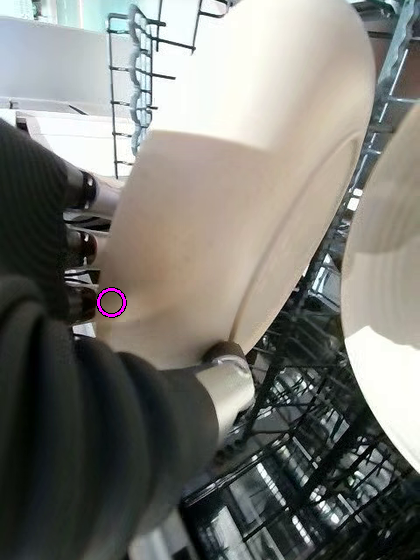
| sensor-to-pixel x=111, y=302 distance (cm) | 9.0 |
